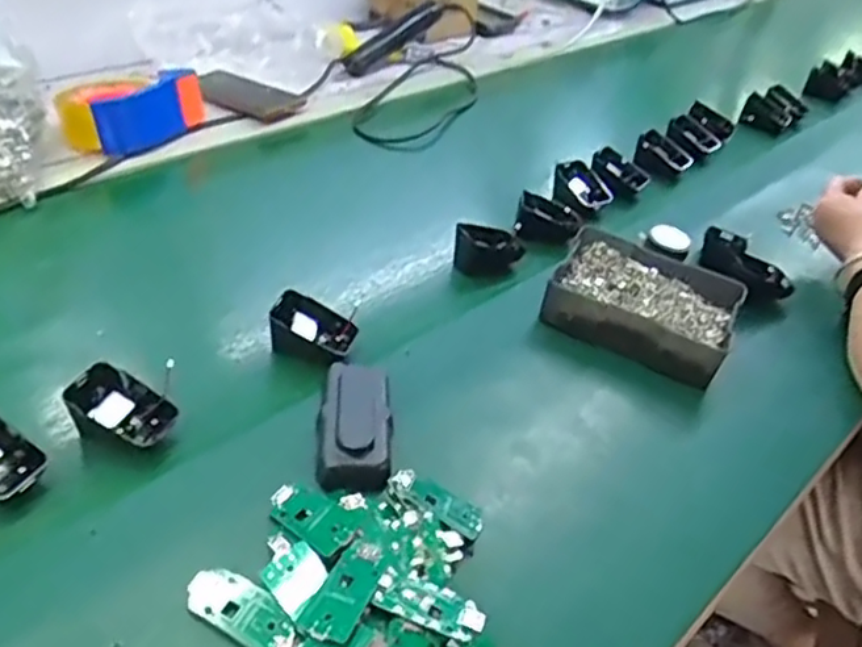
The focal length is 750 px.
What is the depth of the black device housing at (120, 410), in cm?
52.2
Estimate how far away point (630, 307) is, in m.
0.66
